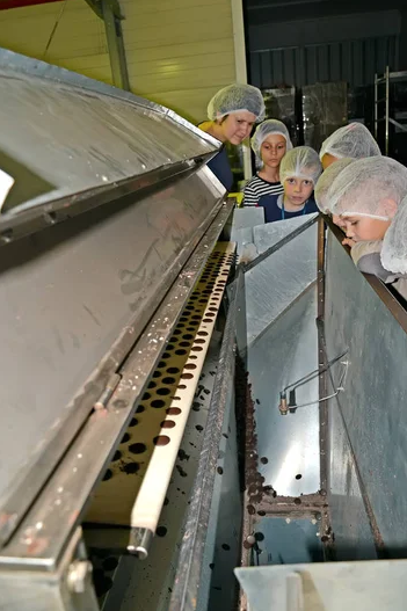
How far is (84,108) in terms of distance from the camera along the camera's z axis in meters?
1.13

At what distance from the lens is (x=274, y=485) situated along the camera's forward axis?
6.57 ft

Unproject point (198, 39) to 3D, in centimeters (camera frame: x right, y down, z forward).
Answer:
(-5, -294, 451)

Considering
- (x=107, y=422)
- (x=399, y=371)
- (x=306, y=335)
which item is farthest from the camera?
(x=306, y=335)

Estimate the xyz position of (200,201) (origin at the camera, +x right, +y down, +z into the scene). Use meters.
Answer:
(-0.02, -0.47, 1.85)

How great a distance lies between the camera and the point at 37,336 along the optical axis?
1.93ft

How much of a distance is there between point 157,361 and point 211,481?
0.43 metres

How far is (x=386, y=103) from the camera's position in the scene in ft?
14.7

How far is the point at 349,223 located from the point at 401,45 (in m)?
4.95

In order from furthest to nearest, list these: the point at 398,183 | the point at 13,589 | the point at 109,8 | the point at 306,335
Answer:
the point at 109,8 > the point at 306,335 > the point at 398,183 > the point at 13,589

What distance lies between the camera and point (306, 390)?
7.19ft

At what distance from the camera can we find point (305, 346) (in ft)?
7.73

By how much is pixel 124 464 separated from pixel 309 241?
2.01 metres

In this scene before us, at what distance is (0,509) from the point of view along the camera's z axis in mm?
390

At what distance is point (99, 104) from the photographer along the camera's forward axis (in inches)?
51.3

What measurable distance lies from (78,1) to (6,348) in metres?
5.32

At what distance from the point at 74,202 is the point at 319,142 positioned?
460 cm

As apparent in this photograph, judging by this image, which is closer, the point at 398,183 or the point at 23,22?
the point at 398,183

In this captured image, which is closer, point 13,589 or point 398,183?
point 13,589

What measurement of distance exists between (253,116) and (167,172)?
1.39 meters

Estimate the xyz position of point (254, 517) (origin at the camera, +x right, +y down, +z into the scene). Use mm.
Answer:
(227, 943, 1806)

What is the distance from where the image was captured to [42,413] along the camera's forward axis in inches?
20.5

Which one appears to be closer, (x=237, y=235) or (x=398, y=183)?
(x=398, y=183)
